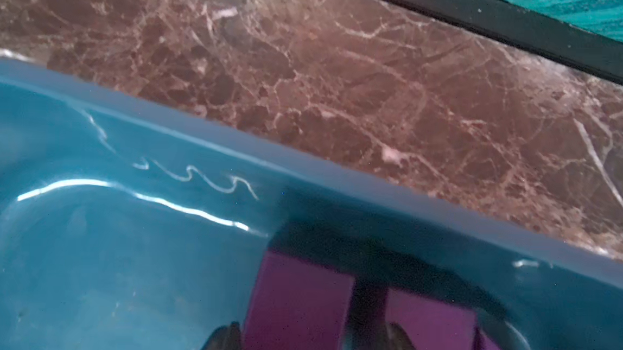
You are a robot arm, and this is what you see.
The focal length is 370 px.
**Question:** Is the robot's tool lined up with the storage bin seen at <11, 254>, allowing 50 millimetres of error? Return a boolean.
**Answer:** False

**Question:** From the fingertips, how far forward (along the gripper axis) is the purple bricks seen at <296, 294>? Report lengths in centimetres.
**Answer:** 1.5

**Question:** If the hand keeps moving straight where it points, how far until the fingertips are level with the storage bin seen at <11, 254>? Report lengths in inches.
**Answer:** 1.4

